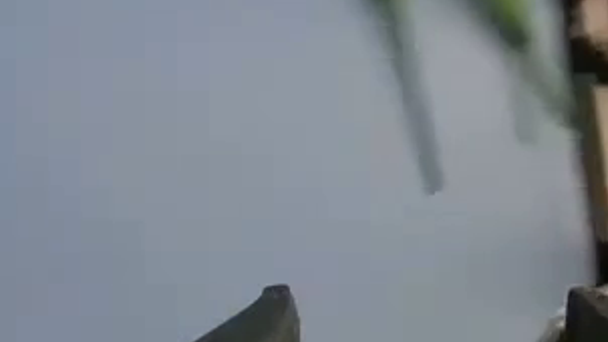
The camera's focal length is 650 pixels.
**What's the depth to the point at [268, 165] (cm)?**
I'd say 29.6 centimetres.

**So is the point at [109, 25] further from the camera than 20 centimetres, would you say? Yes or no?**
yes

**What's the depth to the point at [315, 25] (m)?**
0.322 metres, roughly.

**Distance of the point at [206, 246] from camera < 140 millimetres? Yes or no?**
no

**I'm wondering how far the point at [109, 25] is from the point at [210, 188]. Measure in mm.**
It's about 72 millimetres.

